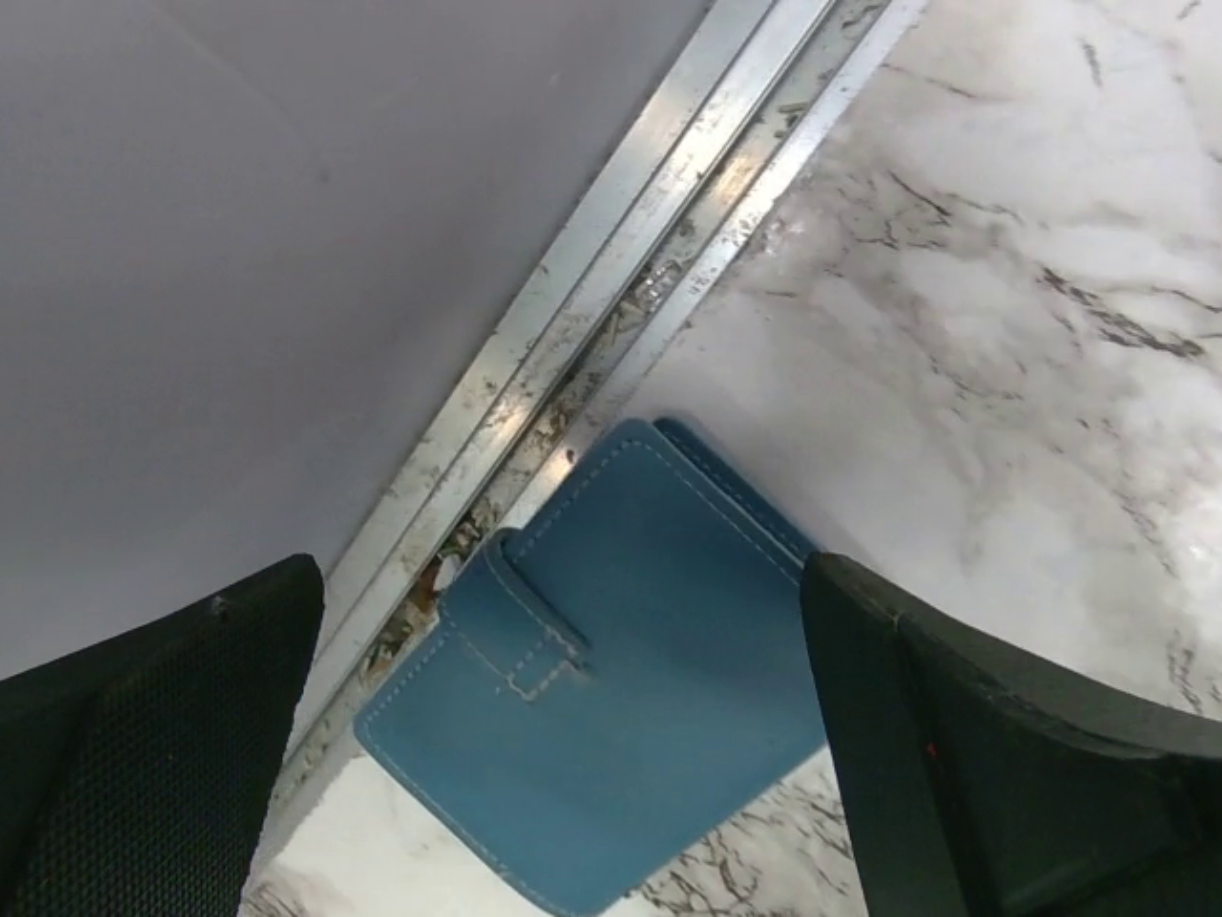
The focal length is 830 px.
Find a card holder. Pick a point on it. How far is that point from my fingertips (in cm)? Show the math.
Where the fingertips would meet: pixel (560, 572), depth ≈ 14.9 cm
Card holder: pixel (606, 709), depth ≈ 17.4 cm
Forward = object depth - fingertip depth = 17.4 - 14.9 = 2.5 cm
Right of the fingertips ≈ 0.8 cm
Down from the fingertips ≈ 3.2 cm
Total distance = √(forward² + right² + down²) = √(2.5² + 0.8² + 3.2²) = 4.1 cm
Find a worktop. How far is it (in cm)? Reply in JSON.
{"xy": [1121, 383], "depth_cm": 15.0}
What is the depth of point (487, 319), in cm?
18.6
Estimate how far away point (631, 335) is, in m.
0.177
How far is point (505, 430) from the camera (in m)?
0.192
